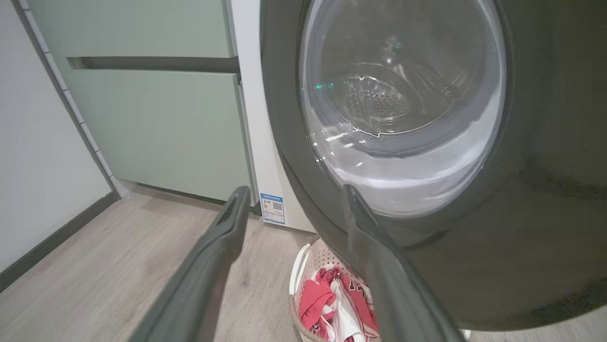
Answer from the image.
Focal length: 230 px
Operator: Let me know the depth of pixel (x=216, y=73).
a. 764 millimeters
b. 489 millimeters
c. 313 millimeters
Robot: b.
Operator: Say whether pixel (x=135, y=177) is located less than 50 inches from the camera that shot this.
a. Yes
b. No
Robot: a.
